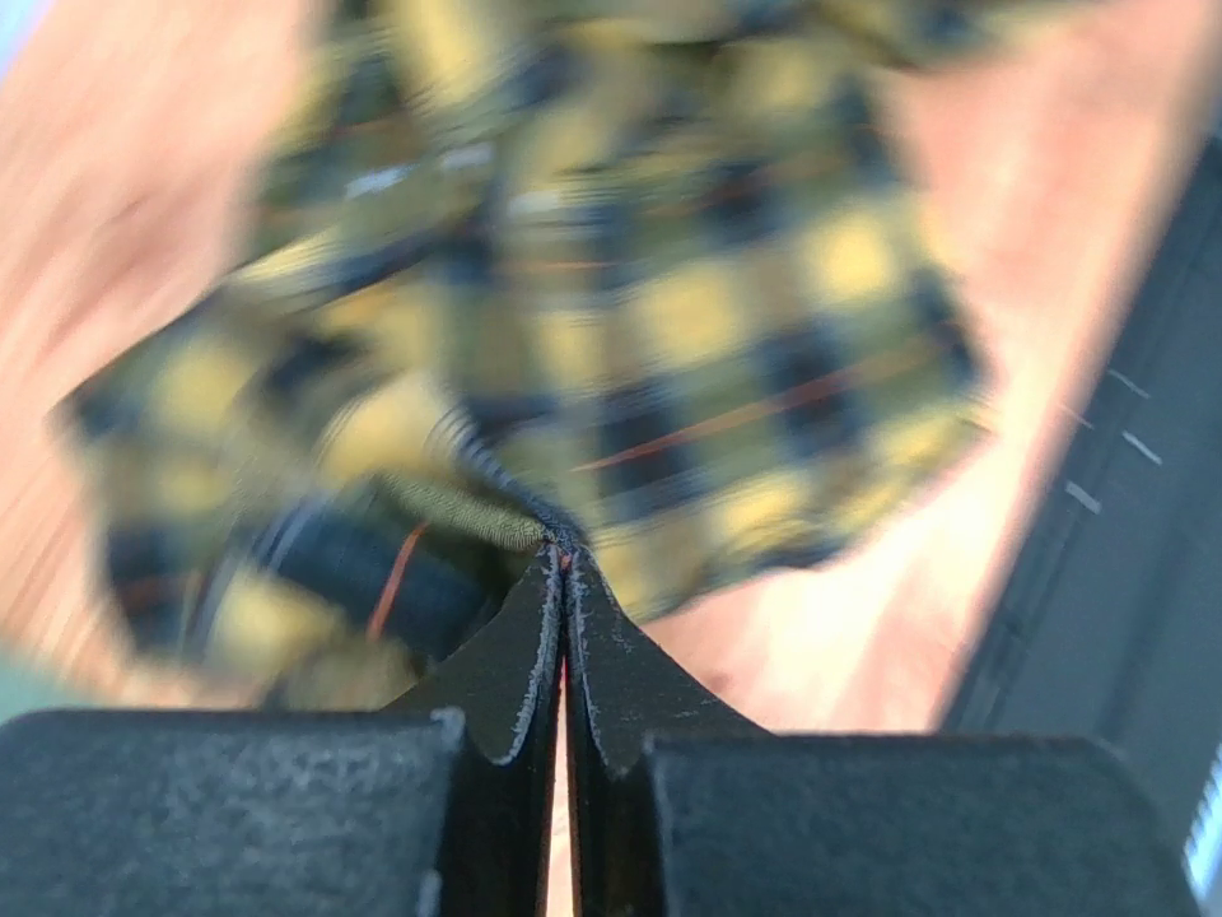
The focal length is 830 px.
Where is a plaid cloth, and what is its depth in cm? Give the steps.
Position in the image: (577, 326)
Edges: (127, 353), (970, 353)
Apparent size = 970 - 127 = 843 px
Actual size ~ 50.6 cm
Distance from the camera = focal length * actual size / apparent size = 830 * 50.6 / 843 = 49.8 cm
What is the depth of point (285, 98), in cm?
53.0
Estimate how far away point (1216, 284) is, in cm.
47.3
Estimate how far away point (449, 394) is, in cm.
48.3
